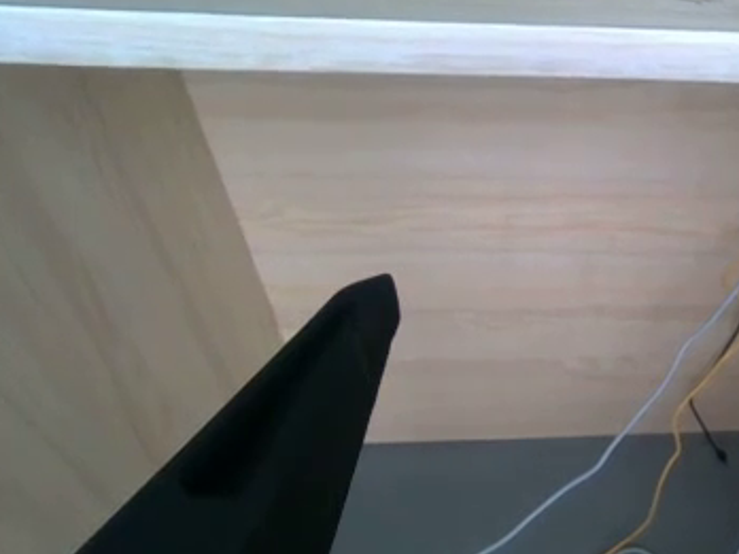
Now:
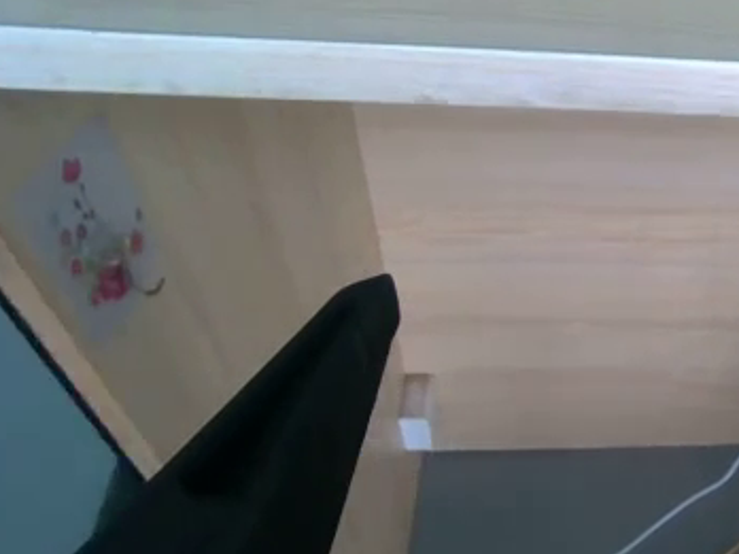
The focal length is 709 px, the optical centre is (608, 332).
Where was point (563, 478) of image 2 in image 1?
[465, 468]
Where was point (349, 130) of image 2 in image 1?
[190, 117]
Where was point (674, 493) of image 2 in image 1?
[574, 482]
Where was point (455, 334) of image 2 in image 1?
hidden
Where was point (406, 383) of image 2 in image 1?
hidden
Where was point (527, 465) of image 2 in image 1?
[430, 455]
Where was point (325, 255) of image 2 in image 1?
[140, 240]
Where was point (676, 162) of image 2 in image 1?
[522, 149]
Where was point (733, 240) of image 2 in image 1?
[597, 227]
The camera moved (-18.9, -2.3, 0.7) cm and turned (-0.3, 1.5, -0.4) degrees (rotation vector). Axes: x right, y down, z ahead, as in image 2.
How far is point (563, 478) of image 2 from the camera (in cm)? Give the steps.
Match in image 1: (465, 468)
Lens distortion: small
Without the rotation = (465, 468) rotated by (0.3, -1.5, 0.4) degrees = (445, 464)
Disparity in x = 445 - 563 = -118 px
Pixels from centre = 445 - 608 = -163 px
Depth = (focal length * move right - pixels from centre * move ahead) / disparity = (709 * (-18.9) - (-163) * 0.7) / (-118) = (-13400.1 - (-114.1)) / (-118) = -13286 / (-118) = 112.6 cm
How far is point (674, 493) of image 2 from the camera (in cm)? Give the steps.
Match in image 1: (574, 482)
Lens distortion: small
Without the rotation = (574, 482) rotated by (0.3, -1.5, 0.4) degrees = (554, 478)
Disparity in x = 554 - 674 = -120 px
Pixels from centre = 554 - 608 = -54 px
Depth = (focal length * move right - pixels from centre * move ahead) / disparity = (709 * (-18.9) - (-54) * 0.7) / (-120) = (-13400.1 - (-37.8)) / (-120) = -13362.3 / (-120) = 111.4 cm
